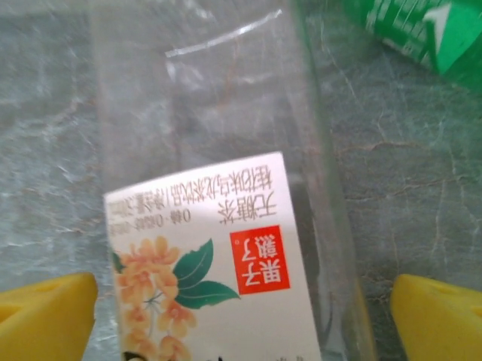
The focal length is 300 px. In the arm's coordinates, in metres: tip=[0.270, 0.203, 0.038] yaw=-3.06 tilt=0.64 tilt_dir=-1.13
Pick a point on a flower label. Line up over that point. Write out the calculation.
Flower label: pixel (206, 259)
Where the gripper would land: (245, 288)
Gap right in the image ≈ -0.002 m
Gap up in the image ≈ 0.012 m
Image right, in the arm's axes = (cos(yaw), sin(yaw)) = (cos(-3.06), sin(-3.06)) = (-0.997, -0.082)
Image up, in the arm's axes = (-sin(yaw), cos(yaw)) = (0.082, -0.997)
Move = gap right × image right + gap up × image up = -0.002 × (-0.997, -0.082) + 0.012 × (0.082, -0.997) = (0.003, -0.012) m
Goal = tip + move = (0.270, 0.203) + (0.003, -0.012) = (0.273, 0.191) m
Length of the move = √(0.003² + (-0.012)²) = 0.012 m
Lined up before the move (within 0.02 m)? 0.012 < 0.02, so yes
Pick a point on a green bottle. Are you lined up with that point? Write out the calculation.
Green bottle: pixel (437, 33)
Where the gripper would land: (245, 288)
Gap right in the image ≈ 0.056 m
Gap up in the image ≈ 0.071 m
Image right, in the arm's axes = (cos(yaw), sin(yaw)) = (cos(-3.06), sin(-3.06)) = (-0.997, -0.082)
Image up, in the arm's axes = (-sin(yaw), cos(yaw)) = (0.082, -0.997)
Move = gap right × image right + gap up × image up = 0.056 × (-0.997, -0.082) + 0.071 × (0.082, -0.997) = (-0.050, -0.075) m
Goal = tip + move = (0.270, 0.203) + (-0.050, -0.075) = (0.220, 0.128) m
Length of the move = √((-0.050)² + (-0.075)²) = 0.090 m
Lined up (within 0.02 m)? 0.090 ≥ 0.02, so no
